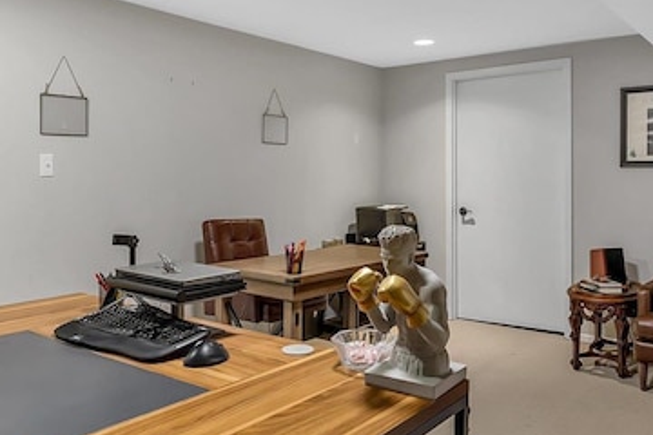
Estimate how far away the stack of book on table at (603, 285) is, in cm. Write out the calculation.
Opposite edges: (578, 283), (627, 288)
Actual size ≈ 30.8 cm
Size in the image = √((627 - 578)² + (288 - 283)²) = 49 px
Focal length ≈ 610 px
Distance from the camera = focal length × actual size / size in the image = 610 × 30.8 / 49 = 383.4 cm
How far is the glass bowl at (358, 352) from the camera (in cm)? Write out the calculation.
Opposite edges: (330, 340), (395, 340)
Actual size ≈ 15.5 cm
Size in the image = 395 - 330 = 65 px
Distance from the camera = focal length × actual size / size in the image = 610 × 15.5 / 65 = 145.5 cm
